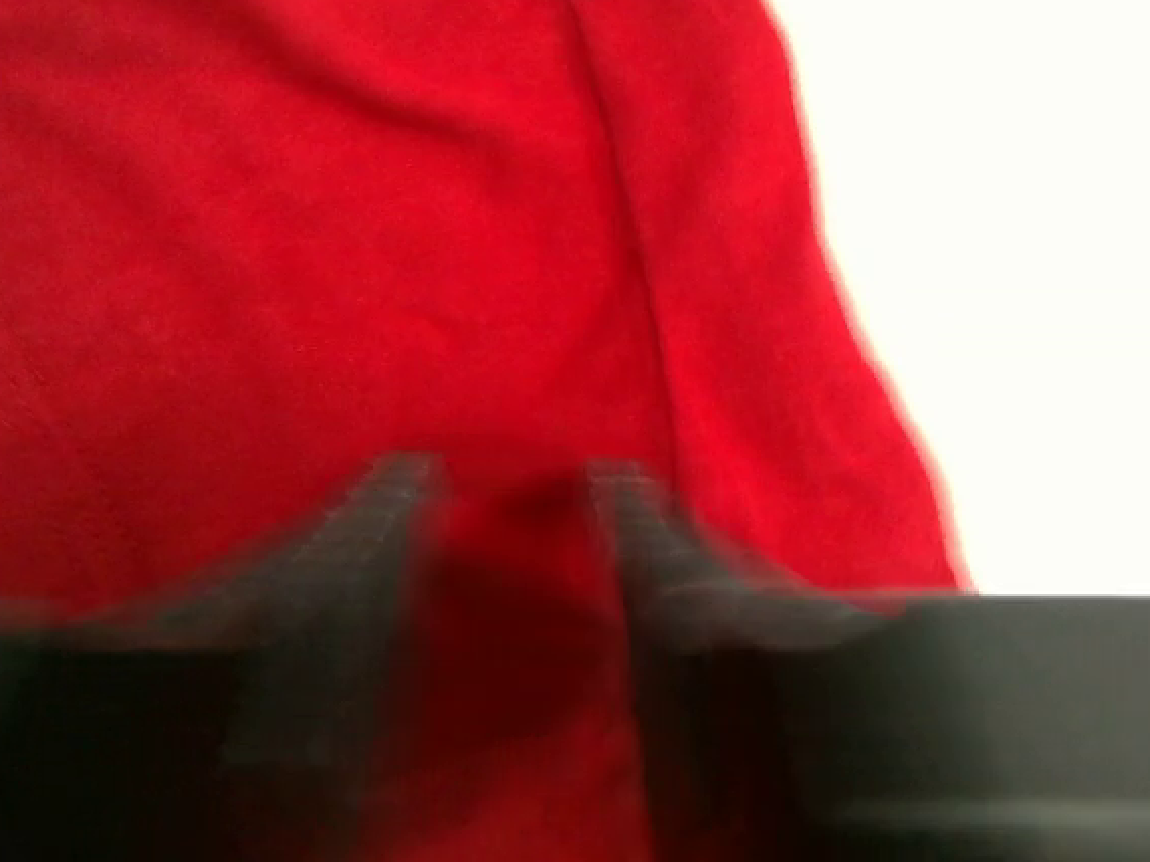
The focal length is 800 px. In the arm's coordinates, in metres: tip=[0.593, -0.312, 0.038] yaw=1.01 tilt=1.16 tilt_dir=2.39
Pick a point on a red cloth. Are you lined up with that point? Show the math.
Red cloth: pixel (297, 184)
Going straight down, the gripper lands at: (494, 478)
Gap right in the picture ≈ -0.042 m
Gap up in the picture ≈ 0.055 m
Picture right, in the arm's axes = (cos(yaw), sin(yaw)) = (cos(1.01), sin(1.01)) = (0.532, 0.847)
Picture up, in the arm's axes = (-sin(yaw), cos(yaw)) = (-0.847, 0.532)
Move = gap right × picture right + gap up × picture up = -0.042 × (0.532, 0.847) + 0.055 × (-0.847, 0.532) = (-0.069, -0.006) m
Target = tip + move = (0.593, -0.312) + (-0.069, -0.006) = (0.524, -0.318) m
Distance to move = √((-0.069)² + (-0.006)²) = 0.069 m
Lined up (within 0.02 m)? 0.069 ≥ 0.02, so no
